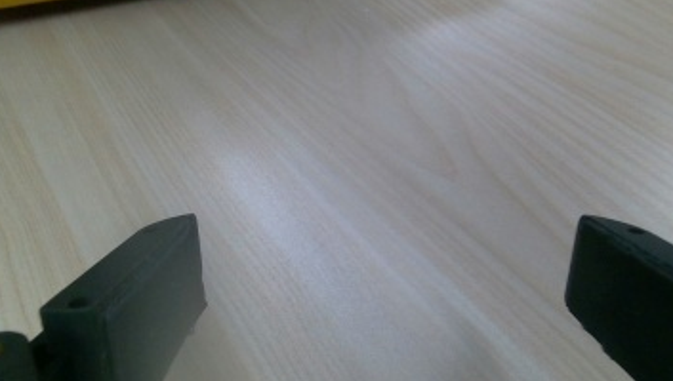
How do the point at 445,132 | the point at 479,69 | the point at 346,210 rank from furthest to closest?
the point at 479,69 > the point at 445,132 > the point at 346,210

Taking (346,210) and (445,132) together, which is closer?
(346,210)

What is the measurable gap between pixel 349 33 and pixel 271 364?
16.2cm

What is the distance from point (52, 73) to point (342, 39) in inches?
5.44

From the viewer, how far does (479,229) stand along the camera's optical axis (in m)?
0.15

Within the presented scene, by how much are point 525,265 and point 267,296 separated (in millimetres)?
91

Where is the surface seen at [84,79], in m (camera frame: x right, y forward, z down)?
(-0.117, 0.195, -0.052)

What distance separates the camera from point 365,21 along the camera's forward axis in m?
0.22

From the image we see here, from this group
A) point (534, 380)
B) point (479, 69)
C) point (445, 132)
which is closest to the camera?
point (534, 380)

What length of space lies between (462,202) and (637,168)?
7.7 centimetres

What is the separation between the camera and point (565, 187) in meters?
0.16

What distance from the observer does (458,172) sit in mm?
167

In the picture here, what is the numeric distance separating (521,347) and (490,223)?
0.149ft

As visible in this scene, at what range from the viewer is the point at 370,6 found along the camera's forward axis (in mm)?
226

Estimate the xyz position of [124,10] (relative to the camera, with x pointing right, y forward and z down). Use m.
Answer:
(-0.112, 0.224, -0.095)

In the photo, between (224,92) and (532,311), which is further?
(224,92)

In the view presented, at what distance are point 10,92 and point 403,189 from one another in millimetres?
181

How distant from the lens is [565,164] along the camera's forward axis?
0.17m

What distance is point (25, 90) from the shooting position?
7.52 inches

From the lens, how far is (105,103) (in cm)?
18.7

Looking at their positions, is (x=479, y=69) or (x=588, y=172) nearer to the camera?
(x=588, y=172)

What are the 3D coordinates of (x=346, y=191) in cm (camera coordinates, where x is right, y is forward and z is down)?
(0.4, 16.2, 0.0)

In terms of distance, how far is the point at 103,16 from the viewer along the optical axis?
221 millimetres
